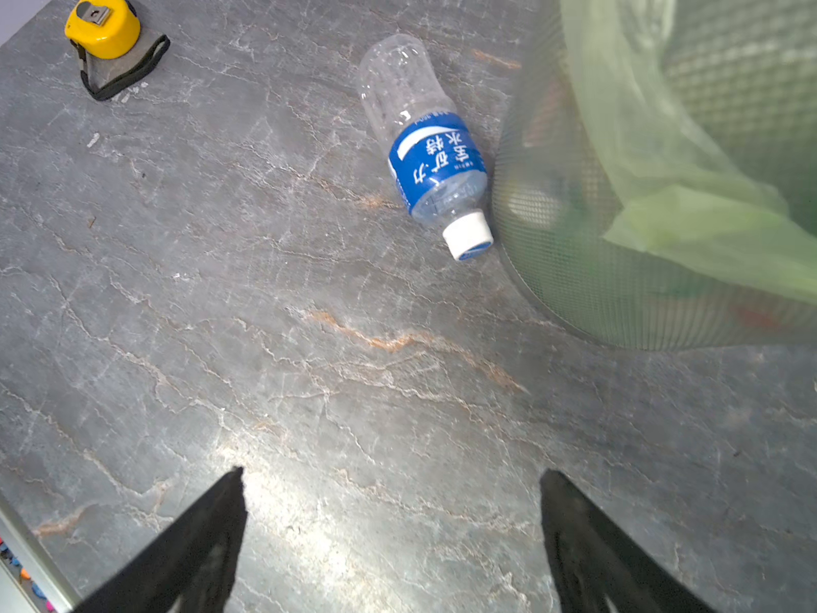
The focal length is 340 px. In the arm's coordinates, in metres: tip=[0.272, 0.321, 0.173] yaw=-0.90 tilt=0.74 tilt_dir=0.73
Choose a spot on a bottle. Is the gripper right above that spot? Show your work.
Bottle: pixel (427, 143)
Going straight down, the gripper lands at: (408, 437)
Error right in the picture ≈ 0.014 m
Error up in the picture ≈ 0.179 m
Picture right, in the arm's axes = (cos(yaw), sin(yaw)) = (cos(-0.90), sin(-0.90)) = (0.622, -0.783)
Picture up, in the arm's axes = (-sin(yaw), cos(yaw)) = (0.783, 0.622)
Move = error right · picture right + error up · picture up = 0.014 · (0.622, -0.783) + 0.179 · (0.783, 0.622) = (0.149, 0.100) m
Goal = tip + move = (0.272, 0.321) + (0.149, 0.100) = (0.421, 0.421) m
Length of the move = √(0.149² + 0.100²) = 0.179 m
Lined up (within 0.02 m)? 0.179 ≥ 0.02, so no
